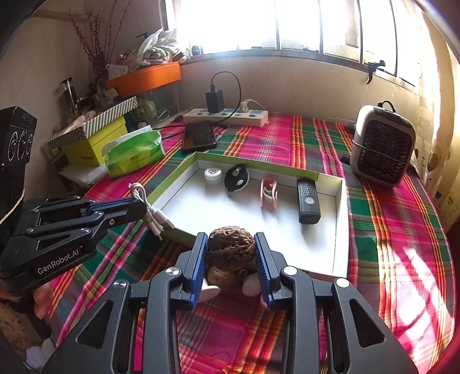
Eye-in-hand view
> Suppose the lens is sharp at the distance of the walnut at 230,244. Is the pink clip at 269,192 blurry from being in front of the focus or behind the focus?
Behind the focus
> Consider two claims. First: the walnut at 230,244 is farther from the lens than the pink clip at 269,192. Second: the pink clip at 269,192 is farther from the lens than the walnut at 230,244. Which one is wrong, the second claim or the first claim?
The first claim
